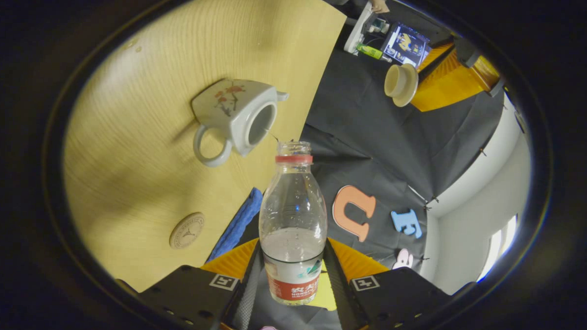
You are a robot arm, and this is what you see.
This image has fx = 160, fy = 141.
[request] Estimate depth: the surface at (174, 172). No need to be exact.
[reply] roughly 16 cm
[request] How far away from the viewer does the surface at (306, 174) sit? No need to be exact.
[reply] roughly 12 cm
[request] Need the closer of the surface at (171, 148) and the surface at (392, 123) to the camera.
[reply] the surface at (171, 148)
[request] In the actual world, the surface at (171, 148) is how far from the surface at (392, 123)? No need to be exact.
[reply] roughly 117 cm
